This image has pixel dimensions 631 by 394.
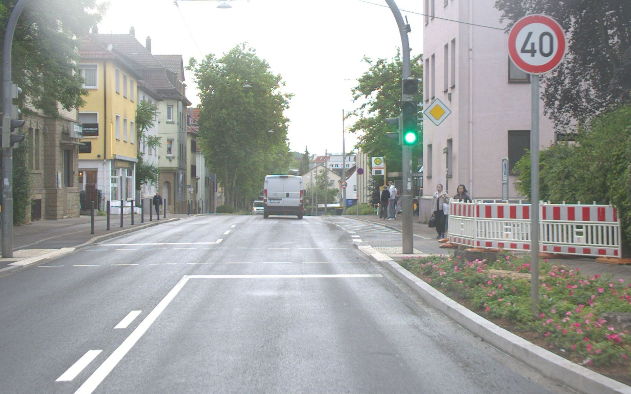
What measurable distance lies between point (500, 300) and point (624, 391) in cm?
504

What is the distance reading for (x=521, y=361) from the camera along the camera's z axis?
9.34 meters

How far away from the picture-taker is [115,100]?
65.4 m

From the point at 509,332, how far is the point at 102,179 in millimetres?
57471

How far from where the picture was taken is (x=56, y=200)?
49.3 metres

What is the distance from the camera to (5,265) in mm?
19526

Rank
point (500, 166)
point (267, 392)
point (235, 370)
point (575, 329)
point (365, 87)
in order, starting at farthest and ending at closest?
point (365, 87), point (500, 166), point (575, 329), point (235, 370), point (267, 392)

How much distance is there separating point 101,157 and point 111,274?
48613 mm

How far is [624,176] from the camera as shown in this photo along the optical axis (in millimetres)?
18945

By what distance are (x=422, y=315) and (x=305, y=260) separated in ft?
28.5

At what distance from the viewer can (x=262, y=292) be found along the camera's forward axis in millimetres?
14933

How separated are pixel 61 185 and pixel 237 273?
33.2m

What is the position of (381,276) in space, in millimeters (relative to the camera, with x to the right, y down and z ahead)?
(1039, 1269, 17098)

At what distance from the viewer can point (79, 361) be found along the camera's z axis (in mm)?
9153

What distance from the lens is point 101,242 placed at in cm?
2799

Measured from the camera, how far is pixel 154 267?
63.7ft

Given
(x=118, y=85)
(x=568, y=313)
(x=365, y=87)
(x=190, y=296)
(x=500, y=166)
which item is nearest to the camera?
(x=568, y=313)

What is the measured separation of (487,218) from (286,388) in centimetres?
1568

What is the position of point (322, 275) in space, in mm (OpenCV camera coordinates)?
(147, 1263, 17413)

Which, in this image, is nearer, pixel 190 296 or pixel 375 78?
pixel 190 296

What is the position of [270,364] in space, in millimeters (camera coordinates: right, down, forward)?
(-344, 1380, 9097)

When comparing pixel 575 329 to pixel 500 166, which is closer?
pixel 575 329
